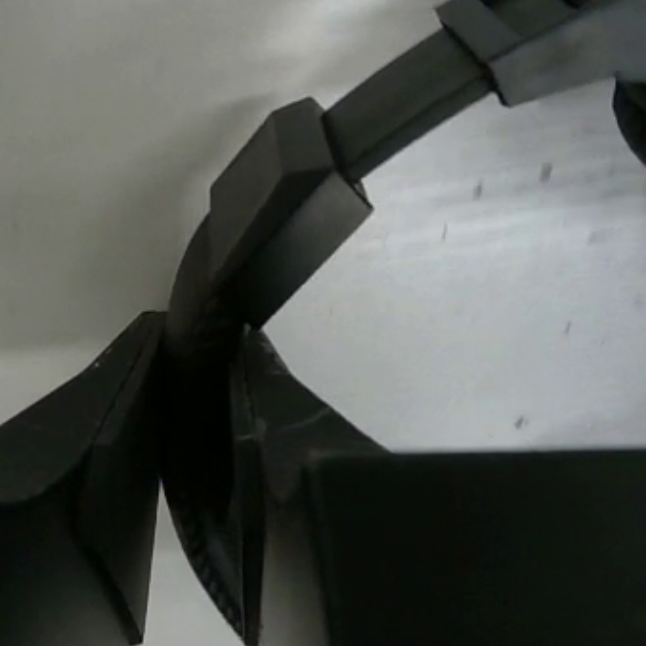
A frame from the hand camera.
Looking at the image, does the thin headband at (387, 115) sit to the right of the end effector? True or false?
True
